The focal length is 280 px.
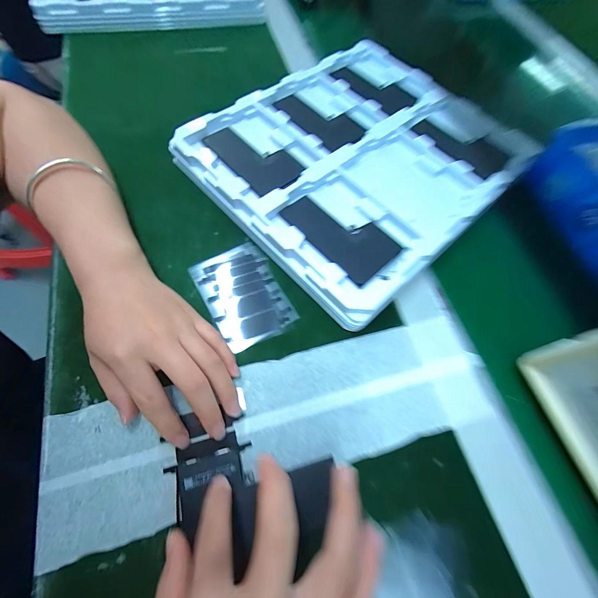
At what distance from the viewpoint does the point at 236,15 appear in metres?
0.461

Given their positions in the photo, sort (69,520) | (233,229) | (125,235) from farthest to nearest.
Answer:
(233,229) > (125,235) > (69,520)

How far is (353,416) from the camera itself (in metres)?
0.225

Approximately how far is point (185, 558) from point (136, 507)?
0.056 metres

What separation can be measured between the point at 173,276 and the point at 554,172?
0.426 m

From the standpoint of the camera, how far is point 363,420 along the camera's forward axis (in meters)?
0.224

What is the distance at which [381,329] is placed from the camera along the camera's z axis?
0.261 meters

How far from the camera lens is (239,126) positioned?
1.076 ft

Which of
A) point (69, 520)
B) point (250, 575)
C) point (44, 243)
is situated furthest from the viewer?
point (44, 243)

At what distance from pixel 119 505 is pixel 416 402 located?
0.752ft

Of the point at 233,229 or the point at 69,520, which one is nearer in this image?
the point at 69,520

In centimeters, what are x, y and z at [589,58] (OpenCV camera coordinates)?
(98.2, -81.4, 95.4)

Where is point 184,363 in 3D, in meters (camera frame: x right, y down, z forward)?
(-0.079, 0.044, 0.194)

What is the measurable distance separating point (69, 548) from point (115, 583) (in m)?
0.037

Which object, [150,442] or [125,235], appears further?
[125,235]

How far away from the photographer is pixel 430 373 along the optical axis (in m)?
0.241

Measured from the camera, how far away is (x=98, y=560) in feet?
0.585

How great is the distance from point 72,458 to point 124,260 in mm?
146

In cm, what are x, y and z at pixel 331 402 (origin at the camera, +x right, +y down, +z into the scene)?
(2.7, 8.4, 22.8)

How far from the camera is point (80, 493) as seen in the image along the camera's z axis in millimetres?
192

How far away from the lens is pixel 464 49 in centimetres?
90.5

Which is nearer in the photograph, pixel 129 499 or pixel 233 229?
pixel 129 499

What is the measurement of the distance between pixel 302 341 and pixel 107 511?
0.586 ft
